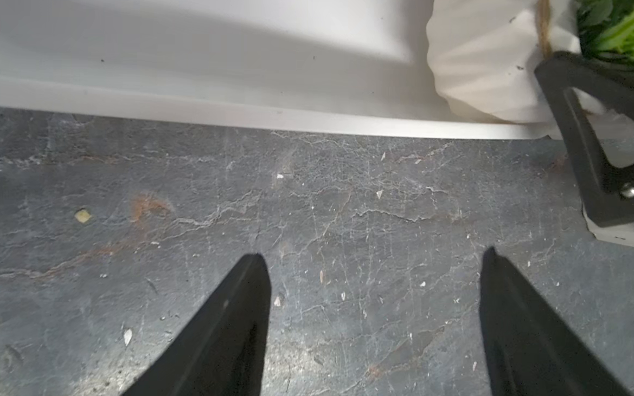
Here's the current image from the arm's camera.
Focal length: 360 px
### If I'm looking through this camera, how far away is point [483, 309]? Answer in a sentence.
It's about 0.098 m away.

### If I'm looking through this camera, how far away is point [237, 45]? Answer in a sentence.
It's about 0.194 m away.

### If I'm looking through this camera, how far away is point [94, 272]? Answer in a sentence.
It's about 0.169 m away.

### If I'm looking through this camera, how far away is point [69, 289]? Answer in a sentence.
It's about 0.164 m away.

### If I'm looking through this camera, how far away is point [238, 360]? Answer in a sentence.
It's about 0.084 m away.

### If I'm looking through this camera, how far away is point [609, 265]? Answer in a sentence.
It's about 0.458 m away.

### Please report the distance between the lens and point [23, 7]. Answer in a sentence.
It's 0.137 m away.

### Point [609, 265] and point [238, 360]: distance? Tell me briefly.
About 0.517 m, straight-line.

